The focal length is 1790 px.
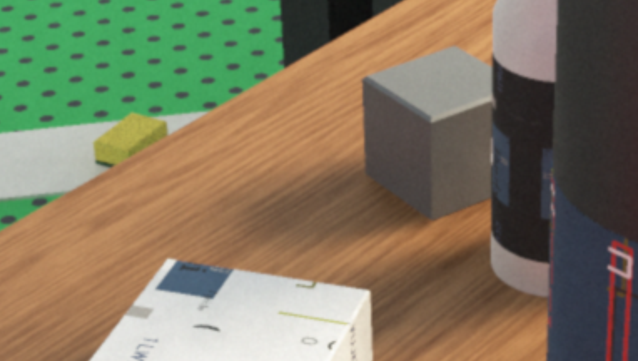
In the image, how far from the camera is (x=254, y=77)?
266.4 cm

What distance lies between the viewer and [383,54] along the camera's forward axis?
0.858m

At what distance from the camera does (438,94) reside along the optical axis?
71.8 cm

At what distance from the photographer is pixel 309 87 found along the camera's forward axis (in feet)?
2.730

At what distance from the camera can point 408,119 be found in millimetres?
714

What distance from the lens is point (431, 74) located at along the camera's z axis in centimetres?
73.3

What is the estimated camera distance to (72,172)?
2.432m

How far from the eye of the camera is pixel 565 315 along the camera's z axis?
452 mm
